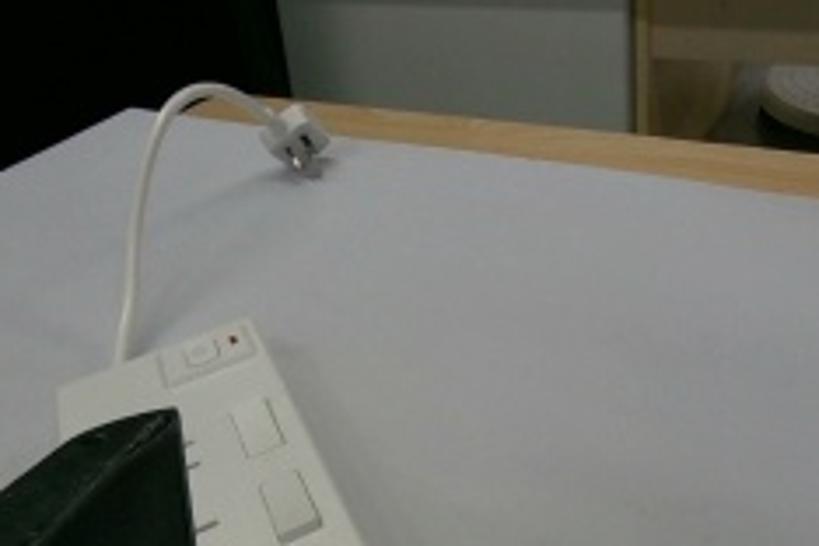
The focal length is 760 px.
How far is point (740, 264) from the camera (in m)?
0.357
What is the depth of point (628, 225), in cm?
39.6
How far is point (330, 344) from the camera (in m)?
0.350
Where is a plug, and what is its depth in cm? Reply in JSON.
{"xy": [292, 134], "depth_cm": 47.8}
